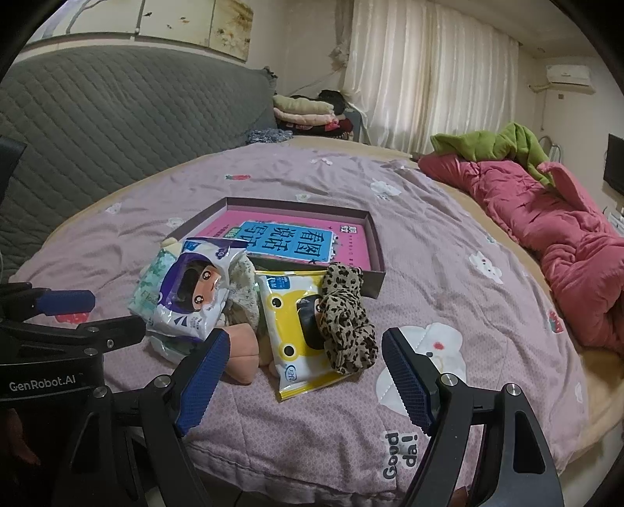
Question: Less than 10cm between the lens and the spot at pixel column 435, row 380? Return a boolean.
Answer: True

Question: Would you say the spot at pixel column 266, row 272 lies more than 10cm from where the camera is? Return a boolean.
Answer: True

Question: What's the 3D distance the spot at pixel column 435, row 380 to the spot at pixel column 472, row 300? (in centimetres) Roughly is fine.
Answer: Approximately 29cm.

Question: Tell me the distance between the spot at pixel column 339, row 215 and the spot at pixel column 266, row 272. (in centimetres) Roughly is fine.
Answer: Roughly 29cm.

